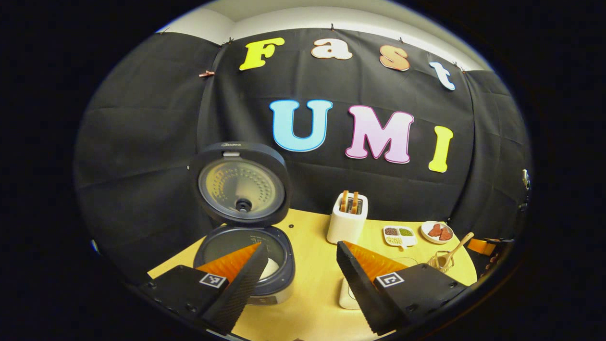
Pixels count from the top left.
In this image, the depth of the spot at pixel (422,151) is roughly 594mm.
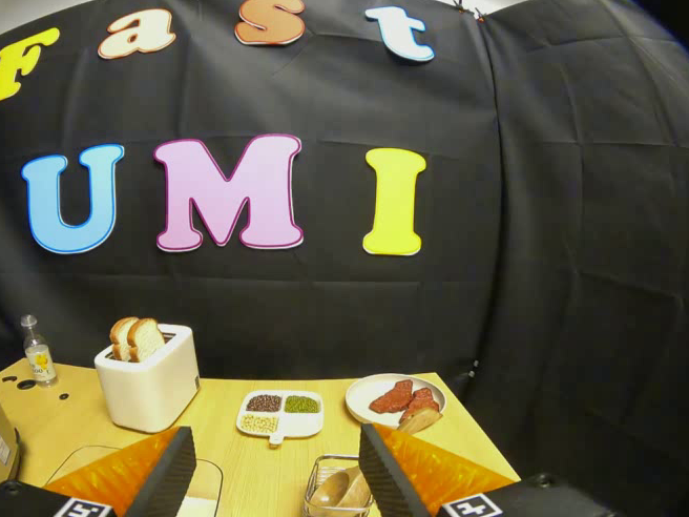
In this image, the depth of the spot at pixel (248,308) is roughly 802mm.
